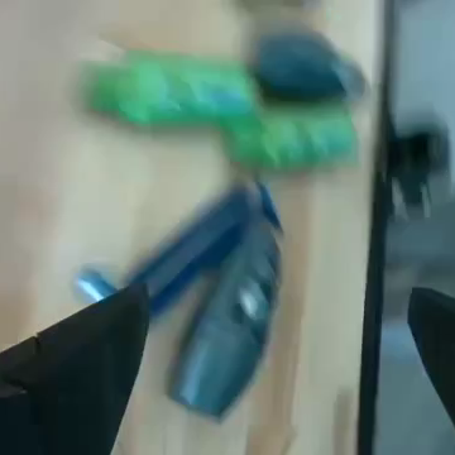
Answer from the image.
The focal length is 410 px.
need width of the green PERT bottle at x=168, y=89
Give it in mm. 44
Check the length of the green PERT bottle at x=168, y=89. Give it in mm. 114
